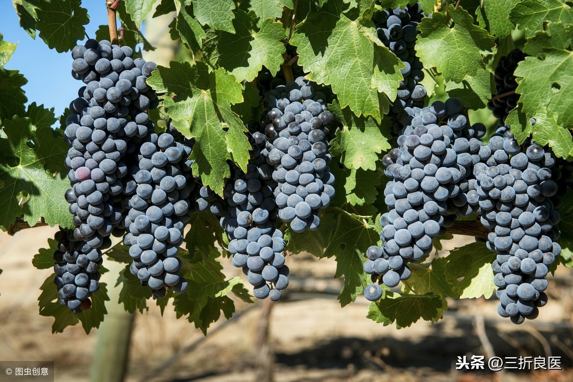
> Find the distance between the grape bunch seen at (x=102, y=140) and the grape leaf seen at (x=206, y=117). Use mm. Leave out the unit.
102
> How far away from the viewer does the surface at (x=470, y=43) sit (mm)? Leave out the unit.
770
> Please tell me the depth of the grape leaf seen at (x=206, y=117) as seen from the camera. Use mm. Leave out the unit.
774
